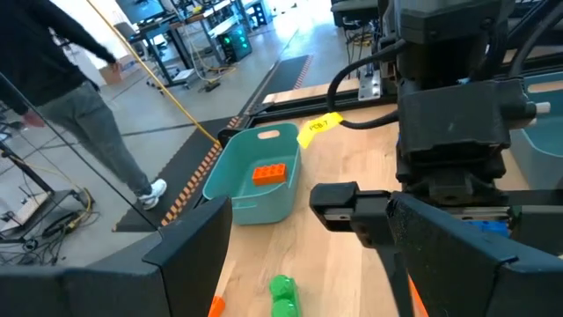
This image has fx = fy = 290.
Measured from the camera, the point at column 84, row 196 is 2.6 m away.
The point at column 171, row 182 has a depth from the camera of 2.4 m.
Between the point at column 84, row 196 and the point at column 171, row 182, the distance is 1.0 m.
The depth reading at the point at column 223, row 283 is 0.4 m.
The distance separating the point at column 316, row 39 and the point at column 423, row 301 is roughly 4.9 m.
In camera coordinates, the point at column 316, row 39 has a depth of 4.5 m.
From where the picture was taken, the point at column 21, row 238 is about 2.2 m away.
